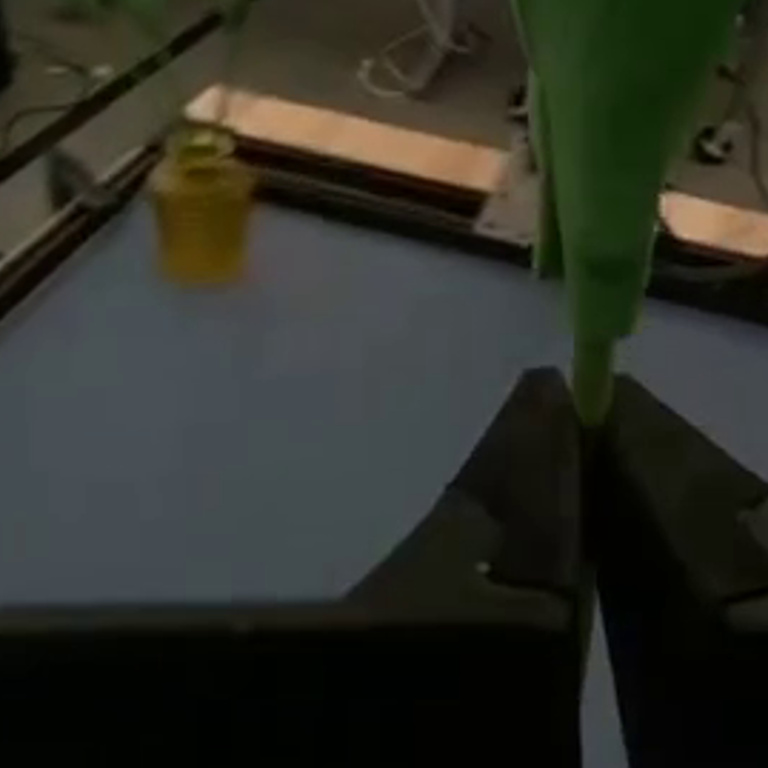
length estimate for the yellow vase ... 11.5 cm
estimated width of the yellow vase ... 6.6 cm
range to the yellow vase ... 65.2 cm
